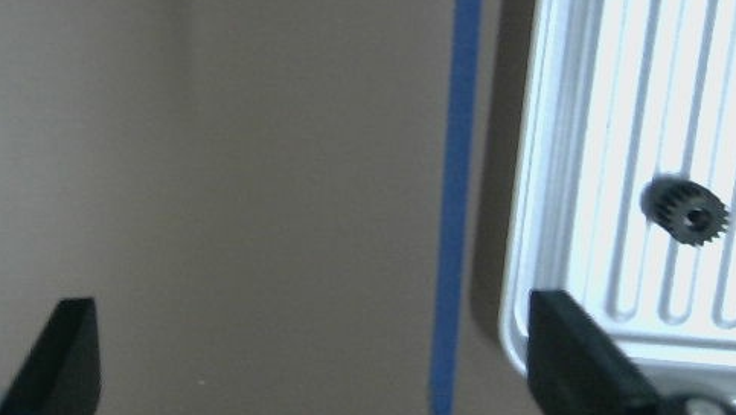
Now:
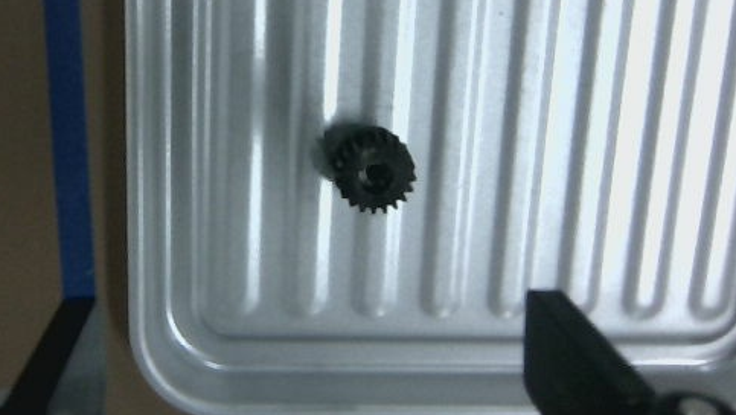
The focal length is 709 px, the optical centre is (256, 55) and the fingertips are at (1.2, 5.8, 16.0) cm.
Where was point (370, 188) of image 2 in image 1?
[691, 227]
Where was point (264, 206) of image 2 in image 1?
[598, 236]
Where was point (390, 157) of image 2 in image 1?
[708, 206]
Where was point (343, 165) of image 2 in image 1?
[672, 209]
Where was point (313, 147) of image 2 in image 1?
[641, 194]
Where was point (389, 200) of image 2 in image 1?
[705, 237]
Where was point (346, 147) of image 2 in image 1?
[674, 196]
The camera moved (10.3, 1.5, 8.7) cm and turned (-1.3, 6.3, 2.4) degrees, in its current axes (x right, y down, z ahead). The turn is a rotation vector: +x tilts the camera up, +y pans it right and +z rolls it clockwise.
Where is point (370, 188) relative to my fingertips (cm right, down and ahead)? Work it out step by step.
In image 1: (691, 227)
Lens distortion: small
Without the rotation = (691, 227) rotated by (1.3, -6.3, -2.4) degrees = (594, 185)
Disparity in x = 594 − 370 = 224 px
Pixels from centre = 594 − 256 = 338 px
Depth = (focal length × move right − pixels from centre × move ahead) / disparity = (709 × 10.3 − 338 × 8.7) / 224 = (7302.7 − 2940.6) / 224 = 4362.1 / 224 = 19.5 cm
Right of the camera = (x − centre x) × depth / focal length = (370 − 256) × 19.5 / 709 = 3.1 cm
Down from the camera = (y − centre y) × depth / focal length = (188 − 55) × 19.5 / 709 = 3.7 cm
From the fingertips = (right, down, depth) − fingertips = (3.1, 3.7, 19.5) − (1.2, 5.8, 16.0) = (1.9, -2.1, 3.5) cm
Would closing now pinch that exact spot? no
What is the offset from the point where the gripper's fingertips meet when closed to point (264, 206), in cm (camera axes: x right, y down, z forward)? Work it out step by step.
In image 1: (598, 236)
Lens distortion: small
Without the rotation = (598, 236) rotated by (1.3, -6.3, -2.4) degrees = (511, 199)
Disparity in x = 511 − 264 = 247 px
Pixels from centre = 511 − 256 = 255 px
Depth = (focal length × move right − pixels from centre × move ahead) / disparity = (709 × 10.3 − 255 × 8.7) / 247 = (7302.7 − 2218.5) / 247 = 5084.2 / 247 = 20.6 cm
Right of the camera = (x − centre x) × depth / focal length = (264 − 256) × 20.6 / 709 = 0.2 cm
Down from the camera = (y − centre y) × depth / focal length = (206 − 55) × 20.6 / 709 = 4.4 cm
From the fingertips = (right, down, depth) − fingertips = (0.2, 4.4, 20.6) − (1.2, 5.8, 16.0) = (-1.0, -1.4, 4.6) cm
Would closing now pinch that exact spot? no
